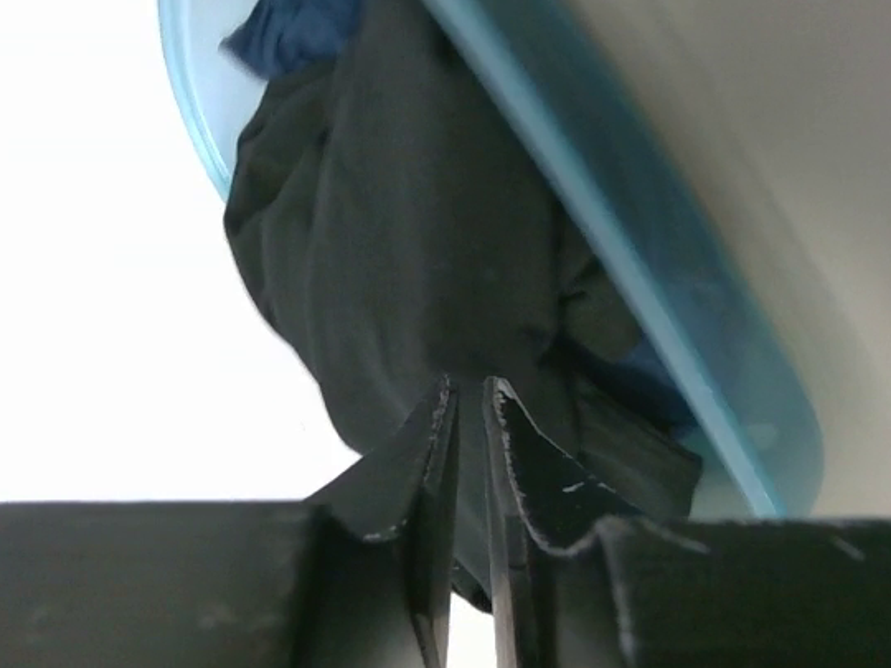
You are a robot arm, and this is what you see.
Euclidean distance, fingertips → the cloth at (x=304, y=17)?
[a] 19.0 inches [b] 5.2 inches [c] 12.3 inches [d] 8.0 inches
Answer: [d]
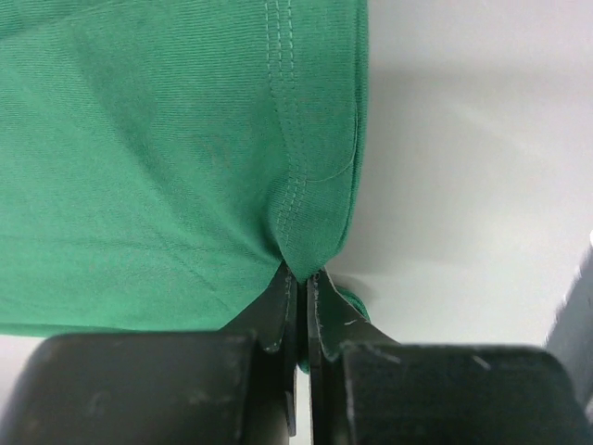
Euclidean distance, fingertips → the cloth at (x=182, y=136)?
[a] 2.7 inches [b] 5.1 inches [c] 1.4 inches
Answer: [a]
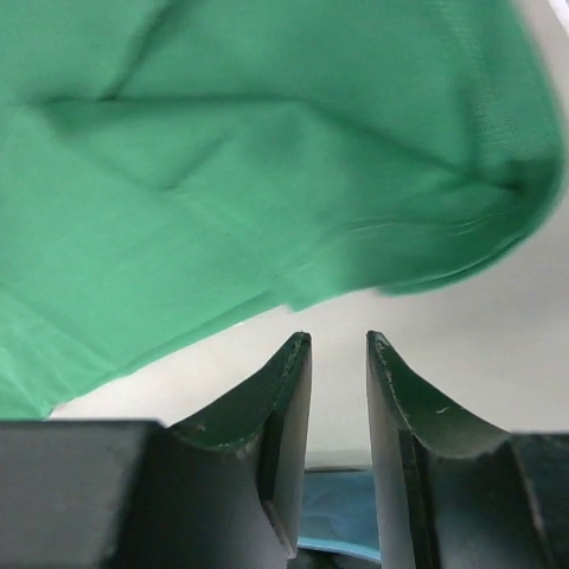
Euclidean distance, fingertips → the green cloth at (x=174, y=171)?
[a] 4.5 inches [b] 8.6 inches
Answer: [a]
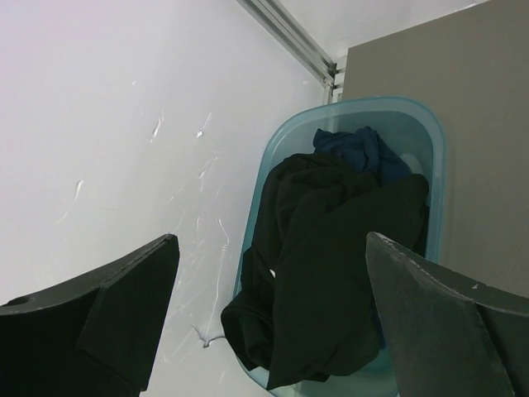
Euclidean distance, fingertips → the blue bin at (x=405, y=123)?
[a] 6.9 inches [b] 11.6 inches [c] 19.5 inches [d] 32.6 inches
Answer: [b]
